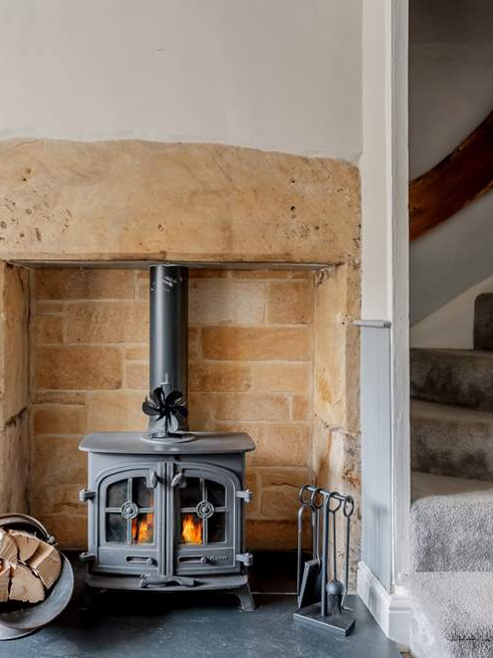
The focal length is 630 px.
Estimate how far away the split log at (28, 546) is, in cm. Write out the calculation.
Edge pixels: (10, 530), (46, 545)
True size ≈ 13.6 cm
Size in pixels = √((46 - 10)² + (545 - 530)²) = 39 px
Depth = focal length · true size / size in pixels = 630 · 13.6 / 39 = 219.7 cm
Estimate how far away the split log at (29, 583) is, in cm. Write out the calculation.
Edge pixels: (24, 564), (24, 602)
True size ≈ 13.2 cm
Size in pixels = 602 - 564 = 38 px
Depth = focal length · true size / size in pixels = 630 · 13.2 / 38 = 218.8 cm
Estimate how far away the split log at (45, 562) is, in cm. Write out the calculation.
Edge pixels: (42, 541), (47, 589)
True size ≈ 16.4 cm
Size in pixels = √((47 - 42)² + (589 - 541)²) = 48 px
Depth = focal length · true size / size in pixels = 630 · 16.4 / 48 = 215.2 cm
